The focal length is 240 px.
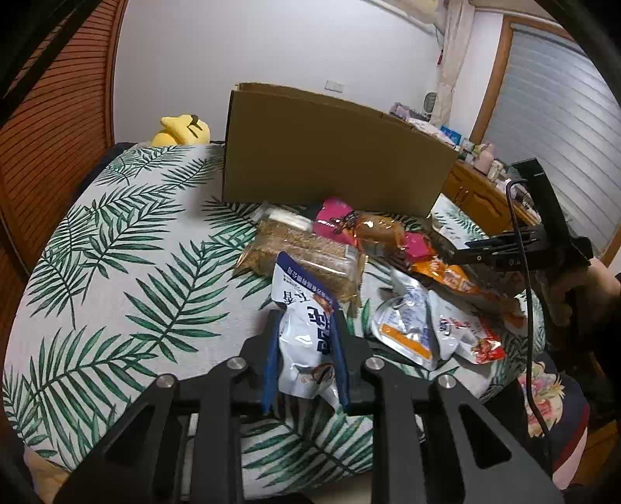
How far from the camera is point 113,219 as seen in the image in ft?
0.599

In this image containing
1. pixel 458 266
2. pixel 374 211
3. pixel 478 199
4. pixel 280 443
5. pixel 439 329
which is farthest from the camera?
pixel 478 199

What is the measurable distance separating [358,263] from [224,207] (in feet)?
0.492

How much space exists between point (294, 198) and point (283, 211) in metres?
0.041

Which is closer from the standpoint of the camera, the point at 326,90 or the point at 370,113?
the point at 370,113

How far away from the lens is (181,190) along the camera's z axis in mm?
245

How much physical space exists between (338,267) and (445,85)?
90.48 inches

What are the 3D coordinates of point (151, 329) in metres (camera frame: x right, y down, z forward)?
(-0.100, 0.046, 0.123)

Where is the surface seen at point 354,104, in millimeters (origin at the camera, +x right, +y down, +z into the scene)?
(90, -303, 397)

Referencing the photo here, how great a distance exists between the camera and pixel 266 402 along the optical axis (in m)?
0.063

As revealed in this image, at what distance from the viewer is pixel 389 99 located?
1.825m

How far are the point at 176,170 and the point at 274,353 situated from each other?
1.009 ft

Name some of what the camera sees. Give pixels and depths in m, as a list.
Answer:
- open cardboard box [333, 154]: 0.234 m
- brown granola pack [303, 252]: 0.179 m
- yellow plush [182, 129]: 0.706 m

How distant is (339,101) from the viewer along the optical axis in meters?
0.387

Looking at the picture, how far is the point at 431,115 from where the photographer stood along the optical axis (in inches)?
71.12

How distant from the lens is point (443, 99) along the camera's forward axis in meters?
1.497

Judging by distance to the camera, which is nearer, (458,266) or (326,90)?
(458,266)

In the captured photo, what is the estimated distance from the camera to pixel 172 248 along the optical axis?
17.8cm
